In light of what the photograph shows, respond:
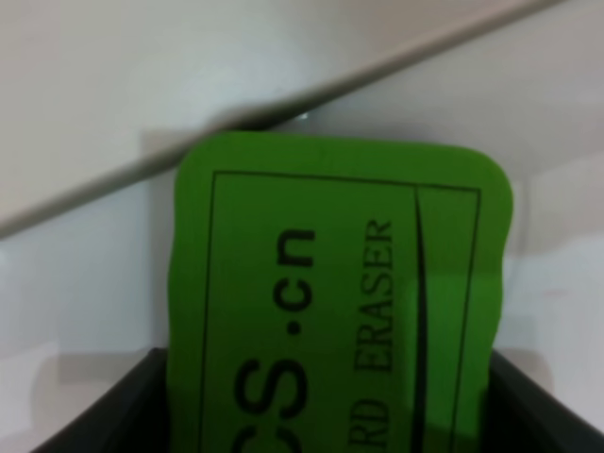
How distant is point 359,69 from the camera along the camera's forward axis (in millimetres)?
100

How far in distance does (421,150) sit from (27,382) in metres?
0.089

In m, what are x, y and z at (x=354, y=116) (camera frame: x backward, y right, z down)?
(-0.103, 0.010, -0.019)

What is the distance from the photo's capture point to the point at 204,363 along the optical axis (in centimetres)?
9.1

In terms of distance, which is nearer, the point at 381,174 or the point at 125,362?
the point at 381,174

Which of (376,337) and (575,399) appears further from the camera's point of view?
(575,399)

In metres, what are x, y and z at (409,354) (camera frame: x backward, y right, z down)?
(-0.090, 0.017, 0.020)

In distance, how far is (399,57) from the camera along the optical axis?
0.100 meters

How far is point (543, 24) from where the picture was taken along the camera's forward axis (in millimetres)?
100

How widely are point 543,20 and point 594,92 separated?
16mm

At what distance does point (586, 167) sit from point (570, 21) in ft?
0.085

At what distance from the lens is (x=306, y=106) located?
0.102 meters

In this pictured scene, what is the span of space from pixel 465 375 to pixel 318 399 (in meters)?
0.023

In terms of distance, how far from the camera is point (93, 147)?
0.102 metres

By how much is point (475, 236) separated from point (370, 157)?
0.79 inches

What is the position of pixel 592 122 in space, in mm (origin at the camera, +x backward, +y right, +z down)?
(-104, 52, -18)

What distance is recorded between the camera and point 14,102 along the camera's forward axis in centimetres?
9.9

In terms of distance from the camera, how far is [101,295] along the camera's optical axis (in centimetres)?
11.2

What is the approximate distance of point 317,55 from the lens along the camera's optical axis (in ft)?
0.324
